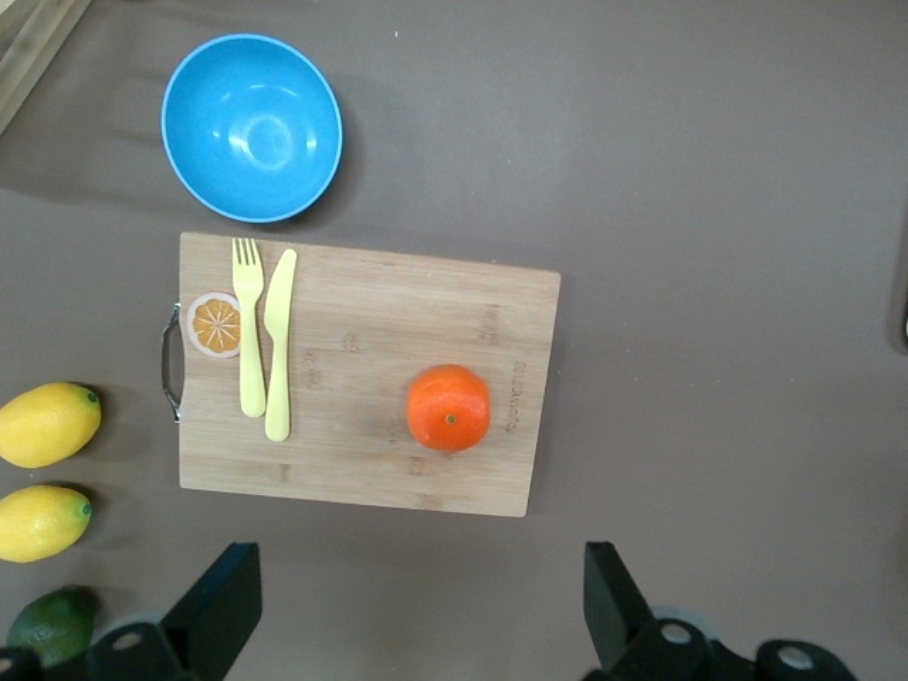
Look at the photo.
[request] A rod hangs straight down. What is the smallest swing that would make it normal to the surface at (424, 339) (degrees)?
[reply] Approx. 1°.
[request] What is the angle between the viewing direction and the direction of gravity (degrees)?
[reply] Approx. 12°.
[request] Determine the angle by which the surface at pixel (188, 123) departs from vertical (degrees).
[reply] Approx. 38°.
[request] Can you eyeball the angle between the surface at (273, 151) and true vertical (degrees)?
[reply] Approx. 90°.
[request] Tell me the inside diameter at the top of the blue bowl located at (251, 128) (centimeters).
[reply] Approx. 13 cm.
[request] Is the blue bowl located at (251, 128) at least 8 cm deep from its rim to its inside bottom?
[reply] No.
